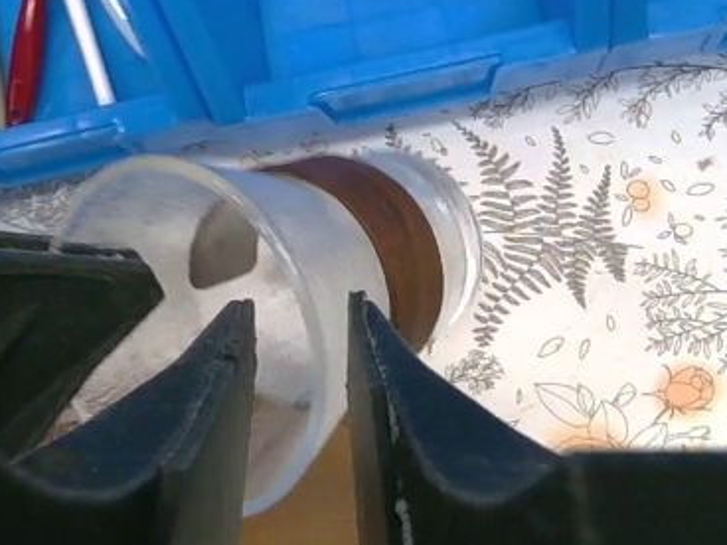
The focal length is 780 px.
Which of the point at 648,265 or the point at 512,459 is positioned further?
the point at 648,265

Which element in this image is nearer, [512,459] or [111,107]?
[512,459]

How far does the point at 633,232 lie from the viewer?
1.094 ft

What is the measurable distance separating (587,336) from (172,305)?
189 millimetres

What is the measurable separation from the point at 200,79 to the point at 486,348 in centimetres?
16.3

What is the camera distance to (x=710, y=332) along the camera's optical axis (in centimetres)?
32.7

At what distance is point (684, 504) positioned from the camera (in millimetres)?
35

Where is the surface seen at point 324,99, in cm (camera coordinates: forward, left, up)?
(29.9, 1.5, 6.7)

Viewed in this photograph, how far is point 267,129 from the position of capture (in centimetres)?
31.3

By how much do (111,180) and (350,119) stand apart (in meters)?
0.155

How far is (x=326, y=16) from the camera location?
356mm

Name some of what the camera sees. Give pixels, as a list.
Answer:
- cup (267, 271)

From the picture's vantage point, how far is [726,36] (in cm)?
29.9

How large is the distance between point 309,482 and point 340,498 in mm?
14

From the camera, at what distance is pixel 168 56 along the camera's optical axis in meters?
0.279

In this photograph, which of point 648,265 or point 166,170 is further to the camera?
point 648,265

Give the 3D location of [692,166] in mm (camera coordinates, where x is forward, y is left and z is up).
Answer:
(332, -137, 45)

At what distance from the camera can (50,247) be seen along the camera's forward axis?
188 millimetres
